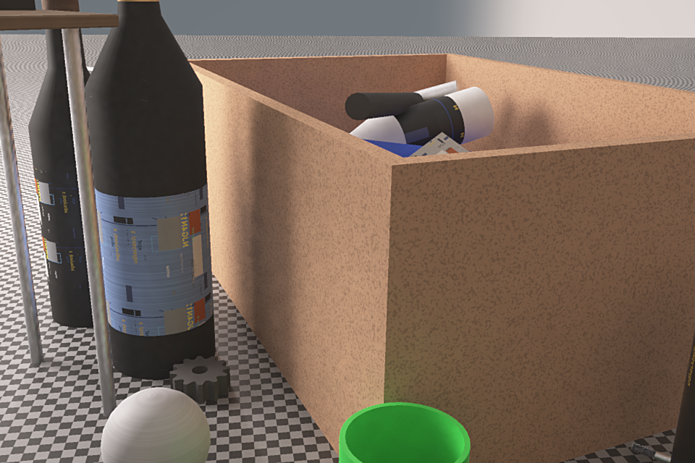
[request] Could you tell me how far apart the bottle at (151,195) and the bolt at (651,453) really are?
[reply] They're about 40.2 centimeters apart.
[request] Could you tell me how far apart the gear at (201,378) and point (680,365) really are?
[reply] They're about 35.5 centimeters apart.
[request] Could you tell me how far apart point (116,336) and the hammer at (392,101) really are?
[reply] They're about 35.0 centimeters apart.
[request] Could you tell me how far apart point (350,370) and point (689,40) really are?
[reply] They're about 544.3 centimeters apart.
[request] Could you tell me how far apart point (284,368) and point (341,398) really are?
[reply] They're about 12.5 centimeters apart.
